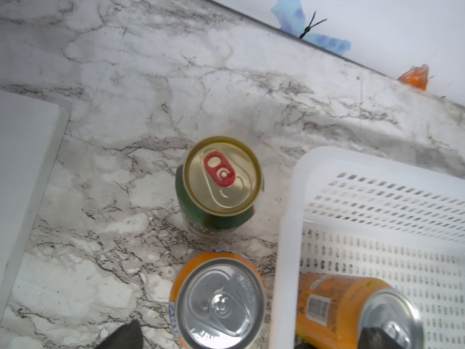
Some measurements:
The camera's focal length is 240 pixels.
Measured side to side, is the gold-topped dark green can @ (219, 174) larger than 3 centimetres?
Yes
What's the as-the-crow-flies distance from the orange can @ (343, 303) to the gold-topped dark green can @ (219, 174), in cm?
12.2
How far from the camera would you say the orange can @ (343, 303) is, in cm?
16.8
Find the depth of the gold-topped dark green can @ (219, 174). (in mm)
158
